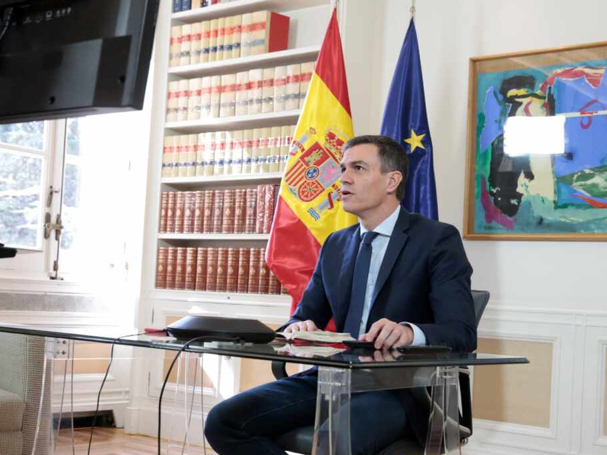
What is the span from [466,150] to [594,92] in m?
0.61

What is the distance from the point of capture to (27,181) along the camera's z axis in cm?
495

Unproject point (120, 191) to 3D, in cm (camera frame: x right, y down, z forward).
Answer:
(-111, -22, 530)

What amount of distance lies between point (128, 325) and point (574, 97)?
2751 millimetres

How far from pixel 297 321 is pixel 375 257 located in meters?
0.29

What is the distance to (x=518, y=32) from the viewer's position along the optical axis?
4.04 m

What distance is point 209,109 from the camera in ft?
15.6

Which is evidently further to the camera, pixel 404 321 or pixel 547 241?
pixel 547 241

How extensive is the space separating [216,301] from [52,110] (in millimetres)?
3405

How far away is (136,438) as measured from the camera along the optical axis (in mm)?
4691

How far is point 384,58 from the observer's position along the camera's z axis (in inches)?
175

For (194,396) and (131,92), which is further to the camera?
(194,396)

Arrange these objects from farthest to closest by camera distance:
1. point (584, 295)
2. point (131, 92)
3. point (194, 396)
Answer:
1. point (584, 295)
2. point (194, 396)
3. point (131, 92)

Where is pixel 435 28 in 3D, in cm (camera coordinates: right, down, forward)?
(64, -96, 428)

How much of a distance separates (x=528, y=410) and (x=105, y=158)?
9.55 ft

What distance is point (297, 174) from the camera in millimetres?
4104

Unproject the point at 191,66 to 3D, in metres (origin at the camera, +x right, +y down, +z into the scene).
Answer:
(-0.62, -0.89, 4.82)

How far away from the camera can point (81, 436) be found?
4.76 m

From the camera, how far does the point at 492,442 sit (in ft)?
12.8

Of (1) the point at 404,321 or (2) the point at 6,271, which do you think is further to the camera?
(2) the point at 6,271

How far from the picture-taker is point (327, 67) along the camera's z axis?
413 cm

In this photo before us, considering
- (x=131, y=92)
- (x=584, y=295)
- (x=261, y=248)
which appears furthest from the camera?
(x=261, y=248)

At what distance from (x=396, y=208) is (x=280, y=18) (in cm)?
238
